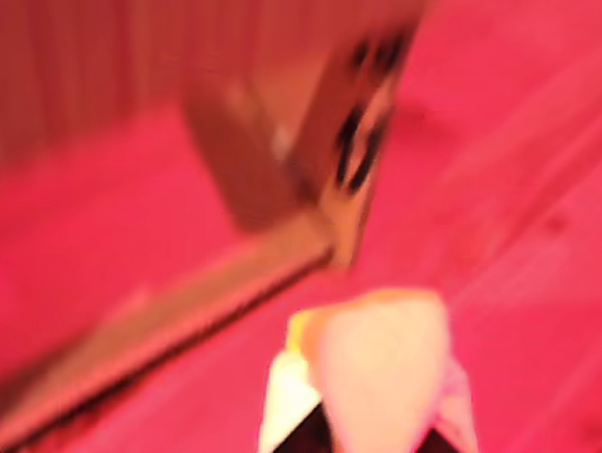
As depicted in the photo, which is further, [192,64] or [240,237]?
[240,237]

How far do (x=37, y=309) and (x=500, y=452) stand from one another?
5.74 inches

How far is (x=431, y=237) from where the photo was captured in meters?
0.292

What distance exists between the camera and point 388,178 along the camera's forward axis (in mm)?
311

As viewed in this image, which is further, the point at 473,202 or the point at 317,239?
the point at 473,202

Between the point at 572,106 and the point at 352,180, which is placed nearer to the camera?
the point at 352,180

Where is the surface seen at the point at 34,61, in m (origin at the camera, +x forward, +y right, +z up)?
(0.131, -0.045, 0.028)

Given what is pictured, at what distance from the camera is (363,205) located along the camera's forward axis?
251mm

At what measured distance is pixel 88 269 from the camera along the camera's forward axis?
0.225 metres

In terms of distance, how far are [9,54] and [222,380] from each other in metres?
0.138

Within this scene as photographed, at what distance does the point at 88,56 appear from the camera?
0.451ft

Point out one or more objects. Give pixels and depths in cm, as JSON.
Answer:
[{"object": "cardboard dice tower", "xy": [109, 4], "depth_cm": 13.4}, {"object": "footbag", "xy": [378, 383], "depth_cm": 10.1}]

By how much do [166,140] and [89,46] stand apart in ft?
0.366

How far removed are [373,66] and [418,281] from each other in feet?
0.296

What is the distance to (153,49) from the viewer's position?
5.76 inches

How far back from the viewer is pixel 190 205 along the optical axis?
0.246 metres

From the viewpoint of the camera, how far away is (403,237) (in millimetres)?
290

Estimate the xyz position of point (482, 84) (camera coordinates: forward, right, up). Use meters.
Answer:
(0.363, 0.087, 0.068)
